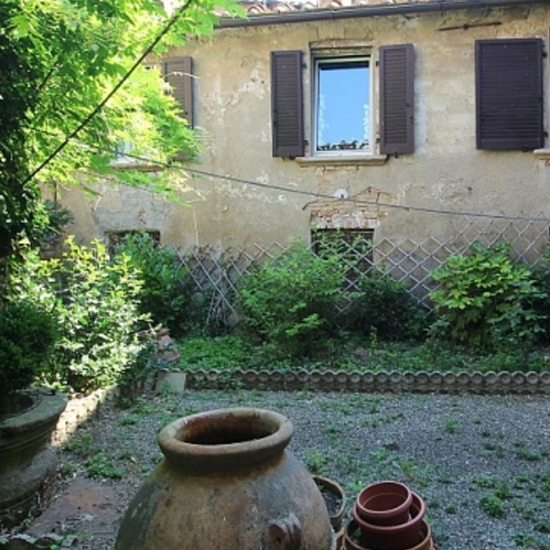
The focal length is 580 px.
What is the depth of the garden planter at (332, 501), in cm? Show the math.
Endpoints: (314, 474), (337, 531)
Real span ≈ 28.7 cm
Apparent span = √((337 − 314)² + (531 − 474)²) = 61 px
Depth = focal length × real span / apparent span = 580 × 28.7 / 61 = 272.9 cm
